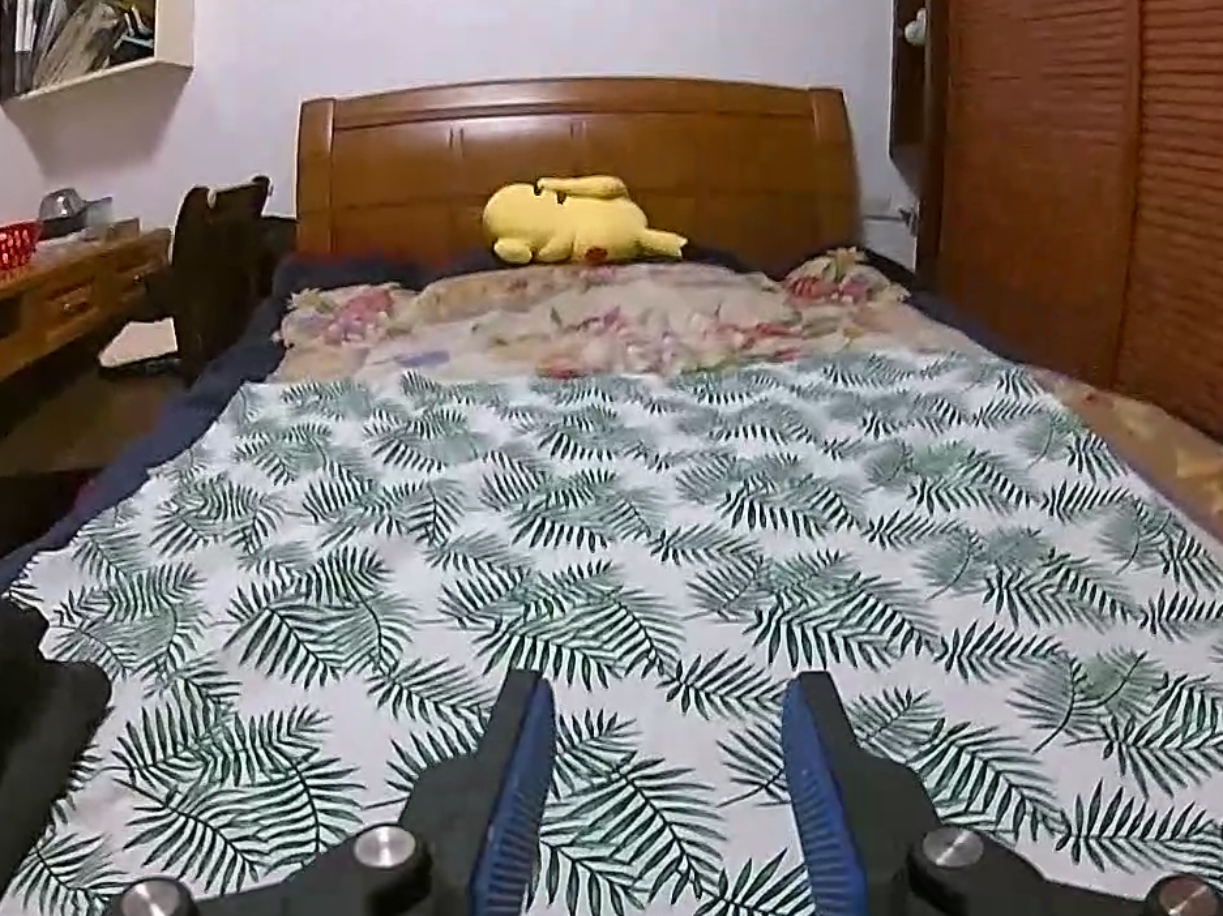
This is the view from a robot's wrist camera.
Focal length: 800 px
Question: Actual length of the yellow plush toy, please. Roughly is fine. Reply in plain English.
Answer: Along its longest axis, the yellow plush toy measures 0.4 metres.

